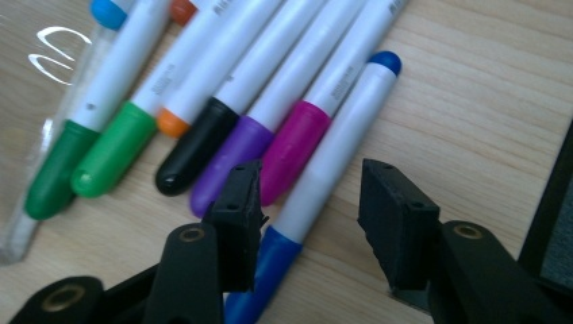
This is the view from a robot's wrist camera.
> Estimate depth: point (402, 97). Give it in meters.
about 0.135 m
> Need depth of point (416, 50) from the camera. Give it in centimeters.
about 13.7 cm
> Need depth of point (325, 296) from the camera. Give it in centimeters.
about 12.6 cm
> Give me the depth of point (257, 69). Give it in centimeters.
about 12.9 cm
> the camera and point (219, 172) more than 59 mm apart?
yes
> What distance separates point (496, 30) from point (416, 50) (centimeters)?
about 3.7 cm
